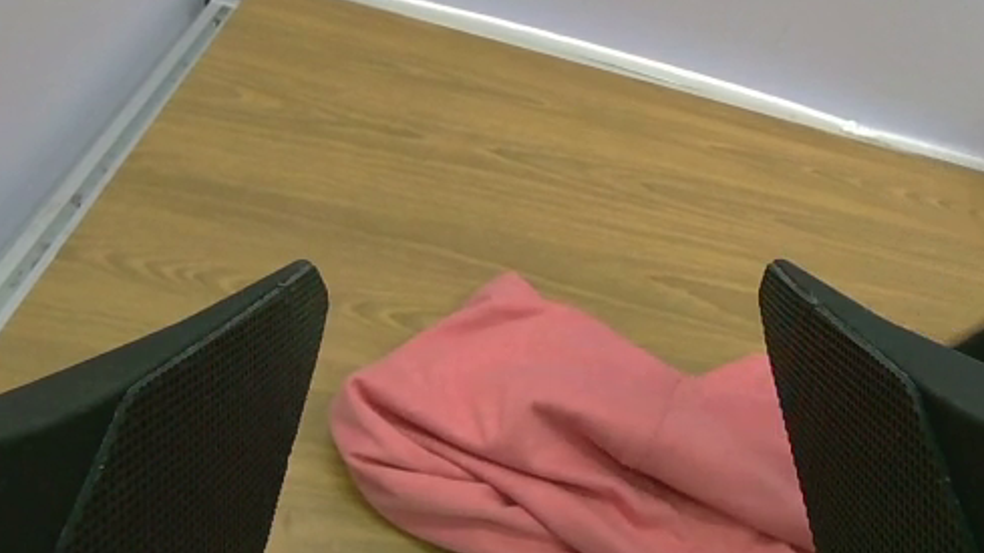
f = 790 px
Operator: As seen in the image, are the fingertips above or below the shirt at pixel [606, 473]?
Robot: Above.
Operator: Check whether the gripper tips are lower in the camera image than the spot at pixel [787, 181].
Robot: Yes.
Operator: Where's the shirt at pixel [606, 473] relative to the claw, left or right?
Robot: Right.
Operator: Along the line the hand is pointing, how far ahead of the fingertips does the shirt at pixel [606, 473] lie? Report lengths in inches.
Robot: 2.3 in.
